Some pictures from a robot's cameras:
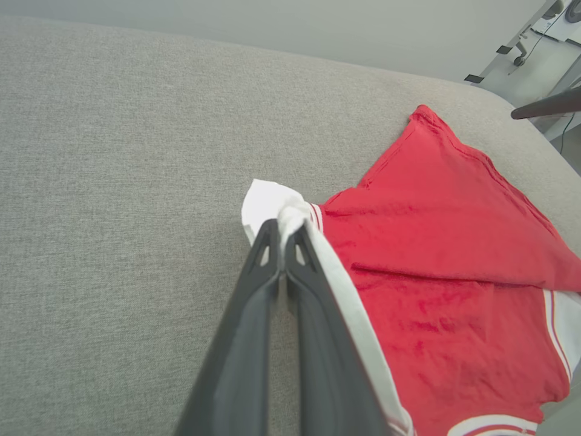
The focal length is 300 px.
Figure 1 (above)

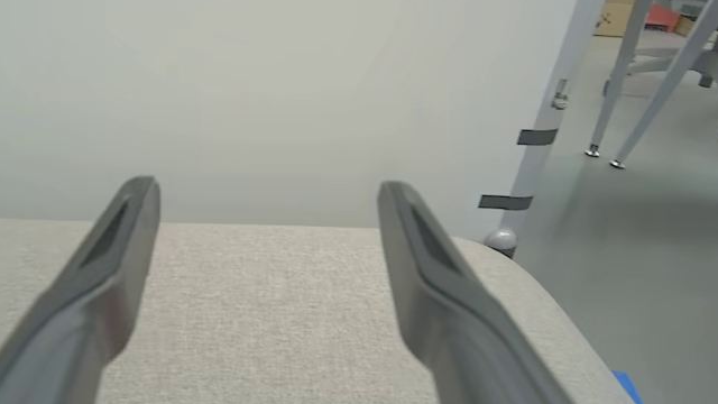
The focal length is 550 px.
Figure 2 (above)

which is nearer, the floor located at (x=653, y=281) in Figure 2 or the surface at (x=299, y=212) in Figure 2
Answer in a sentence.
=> Of the surface at (x=299, y=212) in Figure 2 and the floor located at (x=653, y=281) in Figure 2, the one nearer the lens is the surface at (x=299, y=212) in Figure 2.
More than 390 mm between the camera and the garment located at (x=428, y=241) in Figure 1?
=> no
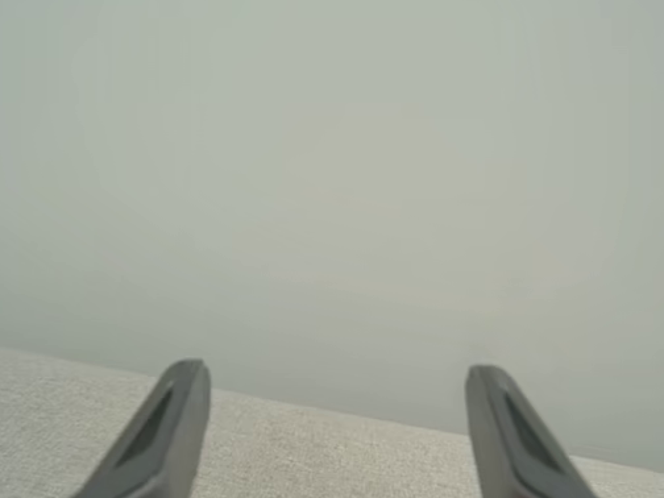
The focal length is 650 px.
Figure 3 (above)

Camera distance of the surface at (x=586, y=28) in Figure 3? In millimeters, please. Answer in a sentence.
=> Along the camera's viewing axis, the surface at (x=586, y=28) in Figure 3 is 559 mm out.
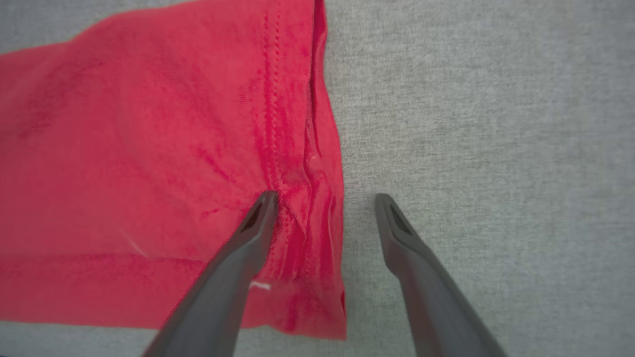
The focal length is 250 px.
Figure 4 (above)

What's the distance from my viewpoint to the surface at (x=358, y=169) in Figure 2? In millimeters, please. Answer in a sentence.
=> As far as I can tell, the surface at (x=358, y=169) in Figure 2 is 682 mm from the camera.
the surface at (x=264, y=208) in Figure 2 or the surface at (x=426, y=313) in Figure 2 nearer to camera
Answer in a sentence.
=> When the surface at (x=264, y=208) in Figure 2 and the surface at (x=426, y=313) in Figure 2 are compared by distance to the camera, the closer is the surface at (x=426, y=313) in Figure 2.
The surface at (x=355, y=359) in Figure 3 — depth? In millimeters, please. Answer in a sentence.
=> From where the picture was taken, the surface at (x=355, y=359) in Figure 3 is about 690 mm away.
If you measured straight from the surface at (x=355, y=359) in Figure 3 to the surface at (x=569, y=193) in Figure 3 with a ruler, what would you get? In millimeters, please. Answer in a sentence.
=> The real-world distance between the surface at (x=355, y=359) in Figure 3 and the surface at (x=569, y=193) in Figure 3 is approximately 271 mm.
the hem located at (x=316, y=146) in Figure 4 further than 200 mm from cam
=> no
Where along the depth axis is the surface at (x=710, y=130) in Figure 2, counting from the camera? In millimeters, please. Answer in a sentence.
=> The surface at (x=710, y=130) in Figure 2 sits 1994 mm from the camera.
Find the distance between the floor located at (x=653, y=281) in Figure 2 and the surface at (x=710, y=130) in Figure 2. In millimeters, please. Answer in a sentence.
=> The estimated distance from the surface at (x=710, y=130) in Figure 2 to the floor located at (x=653, y=281) in Figure 2 is 1006 mm.
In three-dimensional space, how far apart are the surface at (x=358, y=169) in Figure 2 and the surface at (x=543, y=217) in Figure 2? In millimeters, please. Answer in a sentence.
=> Measured point to point, the surface at (x=358, y=169) in Figure 2 and the surface at (x=543, y=217) in Figure 2 are 823 mm apart.
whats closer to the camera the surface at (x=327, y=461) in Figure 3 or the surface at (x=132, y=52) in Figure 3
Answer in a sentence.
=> Comparing the surface at (x=327, y=461) in Figure 3 and the surface at (x=132, y=52) in Figure 3, the smaller distance from the camera belongs to the surface at (x=327, y=461) in Figure 3.
